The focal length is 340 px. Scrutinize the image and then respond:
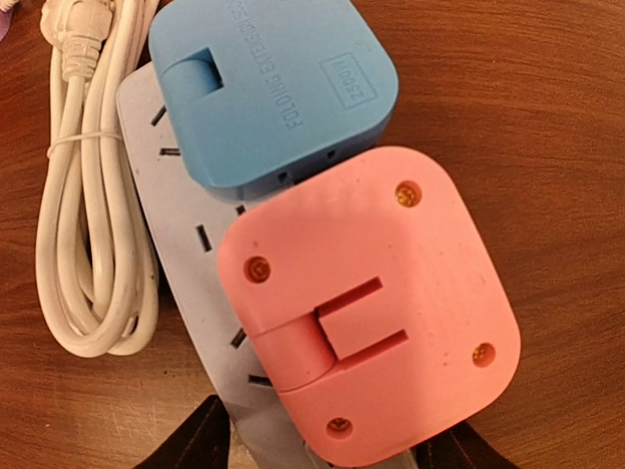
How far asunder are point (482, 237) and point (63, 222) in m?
0.146

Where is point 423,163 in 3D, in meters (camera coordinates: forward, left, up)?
(0.069, -0.024, 0.015)

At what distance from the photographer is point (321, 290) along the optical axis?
0.221ft

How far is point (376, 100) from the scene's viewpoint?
2.81 inches

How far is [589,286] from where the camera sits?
0.110 meters

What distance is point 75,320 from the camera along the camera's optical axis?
0.084m

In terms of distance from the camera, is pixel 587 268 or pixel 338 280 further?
pixel 587 268

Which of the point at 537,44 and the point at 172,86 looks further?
the point at 537,44

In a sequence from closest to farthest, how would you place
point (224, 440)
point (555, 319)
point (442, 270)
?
point (442, 270)
point (224, 440)
point (555, 319)

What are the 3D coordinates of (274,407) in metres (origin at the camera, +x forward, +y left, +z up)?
(0.084, 0.010, -0.047)

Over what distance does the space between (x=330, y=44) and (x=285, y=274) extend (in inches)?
2.15

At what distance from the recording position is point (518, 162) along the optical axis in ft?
0.379

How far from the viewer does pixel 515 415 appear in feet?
0.349

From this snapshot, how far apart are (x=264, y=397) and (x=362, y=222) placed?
0.054m

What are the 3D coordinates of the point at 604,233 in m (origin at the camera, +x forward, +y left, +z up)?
(0.111, -0.128, 0.000)

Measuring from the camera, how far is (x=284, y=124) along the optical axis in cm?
7.2

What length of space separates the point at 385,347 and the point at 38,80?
20.5 centimetres

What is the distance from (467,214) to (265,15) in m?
0.069

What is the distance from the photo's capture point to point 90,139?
0.098 metres

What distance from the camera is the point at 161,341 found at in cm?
11.5

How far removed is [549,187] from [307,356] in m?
0.116

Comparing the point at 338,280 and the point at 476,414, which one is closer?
the point at 338,280

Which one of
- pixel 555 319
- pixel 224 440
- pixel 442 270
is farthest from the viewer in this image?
pixel 555 319
